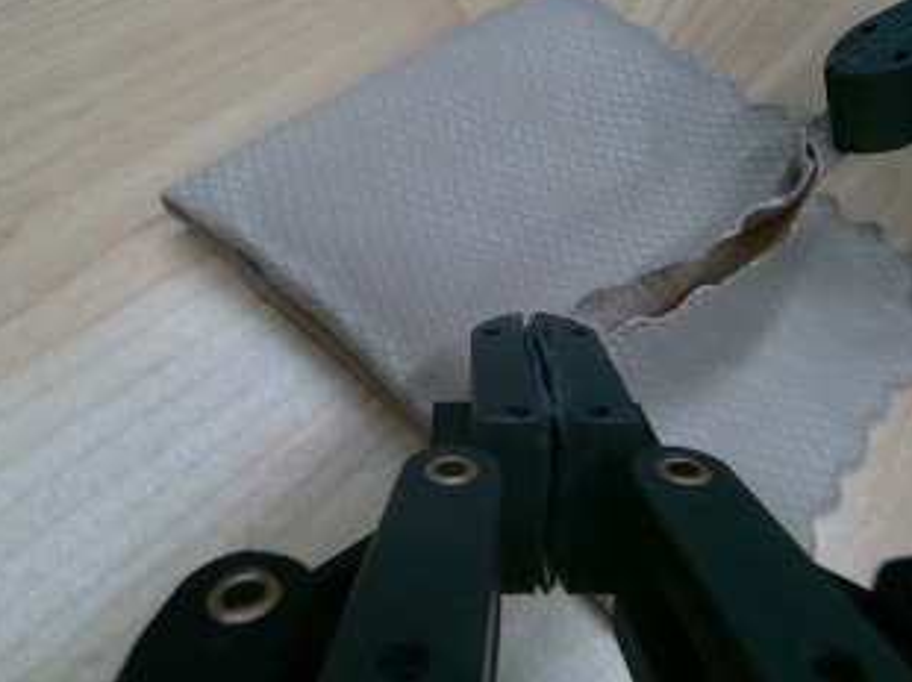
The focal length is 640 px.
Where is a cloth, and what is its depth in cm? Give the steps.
Position in the image: (548, 174)
Edges: (326, 107), (876, 418)
Size in the image = √((876 − 326)² + (418 − 107)²) = 632 px
Real size ≈ 13.9 cm
Distance from the camera = focal length × real size / size in the image = 640 × 13.9 / 632 = 14.1 cm
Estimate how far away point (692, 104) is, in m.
0.164
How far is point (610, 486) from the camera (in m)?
0.075
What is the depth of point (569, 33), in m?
0.167
